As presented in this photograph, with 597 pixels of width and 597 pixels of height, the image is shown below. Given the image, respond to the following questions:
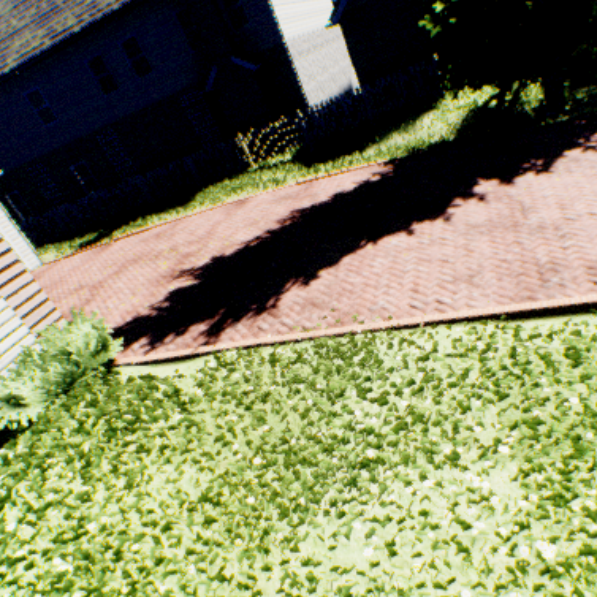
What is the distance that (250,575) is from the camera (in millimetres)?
4300

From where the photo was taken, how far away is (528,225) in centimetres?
930

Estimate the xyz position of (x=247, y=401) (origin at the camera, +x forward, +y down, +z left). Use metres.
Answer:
(6.91, 1.45, 0.68)

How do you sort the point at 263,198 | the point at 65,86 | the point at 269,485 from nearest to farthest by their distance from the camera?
the point at 269,485
the point at 263,198
the point at 65,86

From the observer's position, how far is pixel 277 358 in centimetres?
762

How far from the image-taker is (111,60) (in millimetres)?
25061

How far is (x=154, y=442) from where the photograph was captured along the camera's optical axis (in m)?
6.46

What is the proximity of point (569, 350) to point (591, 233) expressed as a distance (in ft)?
11.0

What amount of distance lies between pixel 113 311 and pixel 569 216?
991 centimetres

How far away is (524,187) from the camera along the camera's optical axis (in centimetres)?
1103

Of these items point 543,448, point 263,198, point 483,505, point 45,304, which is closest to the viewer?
point 483,505

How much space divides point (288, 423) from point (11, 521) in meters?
3.14

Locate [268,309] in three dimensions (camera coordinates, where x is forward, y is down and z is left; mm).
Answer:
(9392, 268, 515)

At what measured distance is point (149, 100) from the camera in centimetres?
2541

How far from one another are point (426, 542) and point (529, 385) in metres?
2.26

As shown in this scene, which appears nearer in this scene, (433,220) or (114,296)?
(433,220)

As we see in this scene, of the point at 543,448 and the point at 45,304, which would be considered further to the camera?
the point at 45,304

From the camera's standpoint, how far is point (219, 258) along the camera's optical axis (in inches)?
511

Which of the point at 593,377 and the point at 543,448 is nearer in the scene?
the point at 543,448

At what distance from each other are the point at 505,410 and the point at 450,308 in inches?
102

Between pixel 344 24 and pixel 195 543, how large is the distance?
21313mm

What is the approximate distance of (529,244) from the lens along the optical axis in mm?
8609

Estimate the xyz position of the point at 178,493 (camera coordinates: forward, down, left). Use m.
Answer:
(5.55, 2.20, 1.33)
